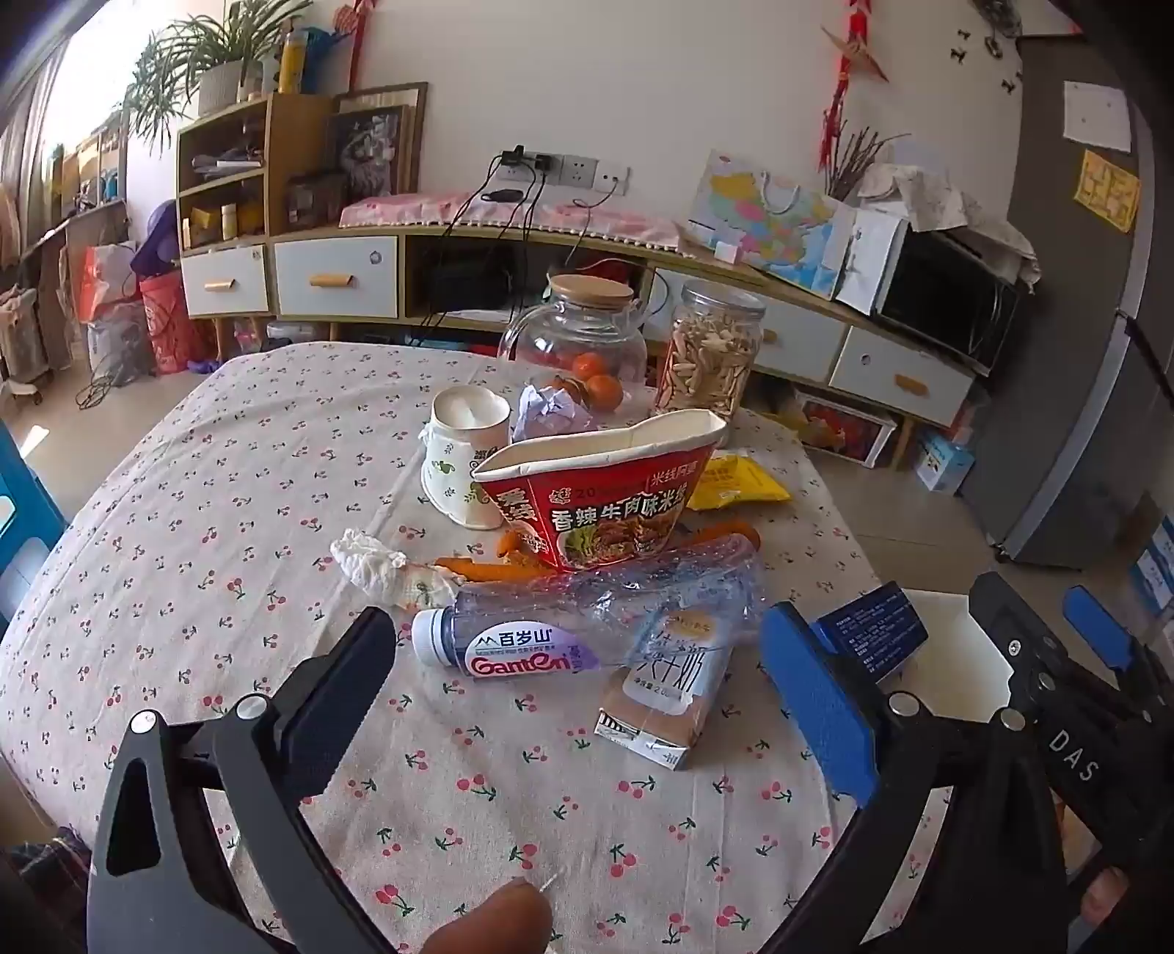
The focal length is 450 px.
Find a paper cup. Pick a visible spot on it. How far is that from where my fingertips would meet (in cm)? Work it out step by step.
Where the fingertips would meet: pixel (577, 603), depth ≈ 13.1 cm
Paper cup: pixel (467, 428), depth ≈ 27.3 cm
Forward = object depth - fingertip depth = 27.3 - 13.1 = 14.2 cm
Right of the fingertips ≈ -6.9 cm
Down from the fingertips ≈ -7.0 cm
Distance = √(forward² + right² + down²) = √(14.2² + (-6.9)² + (-7.0)²) = 17.3 cm
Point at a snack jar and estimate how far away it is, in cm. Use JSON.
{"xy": [715, 343], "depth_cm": 38.8}
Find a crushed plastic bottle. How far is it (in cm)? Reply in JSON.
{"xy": [690, 597], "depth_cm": 19.6}
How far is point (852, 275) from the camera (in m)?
0.869
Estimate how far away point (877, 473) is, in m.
1.096
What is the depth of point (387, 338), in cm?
99.9
